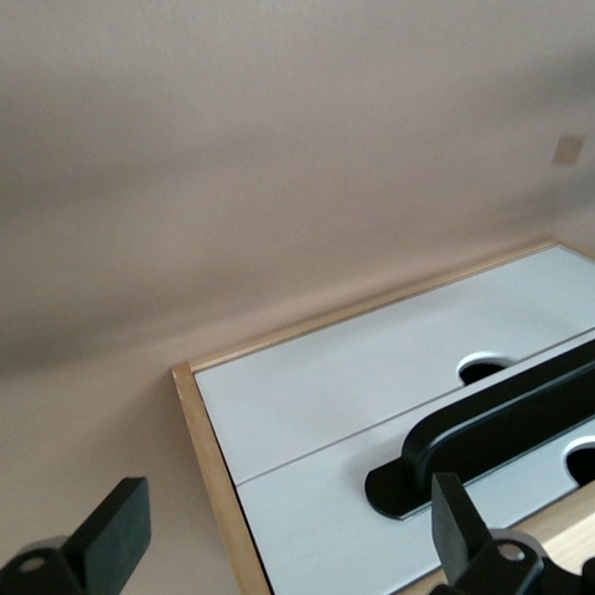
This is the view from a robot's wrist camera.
<question>Which way is the handle at (531, 415), left or right of the gripper jaws?
a. right b. left</question>
<answer>a</answer>
<question>what's the forward distance to the handle at (531, 415) from the fingertips along the gripper's axis
a. 149 millimeters b. 98 millimeters c. 65 millimeters d. 225 millimeters</question>
<answer>b</answer>
